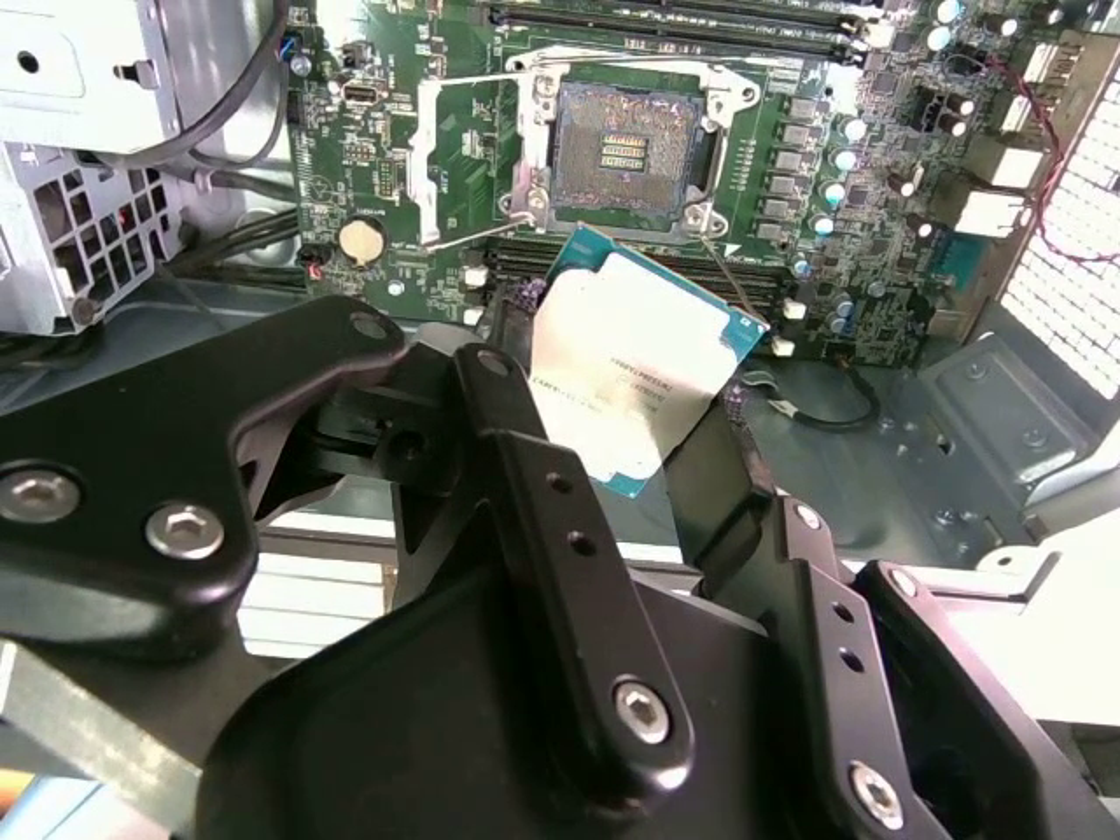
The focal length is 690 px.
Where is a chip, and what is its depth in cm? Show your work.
Location: (627, 144)
Edges: (555, 143), (694, 158)
Apparent span = √((694 - 555)² + (158 - 143)²) = 140 px
Real span ≈ 5.9 cm
Distance from the camera = focal length × real span / apparent span = 690 × 5.9 / 140 = 29.1 cm
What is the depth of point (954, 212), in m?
0.283
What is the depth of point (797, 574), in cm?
10.0
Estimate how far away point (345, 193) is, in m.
0.308
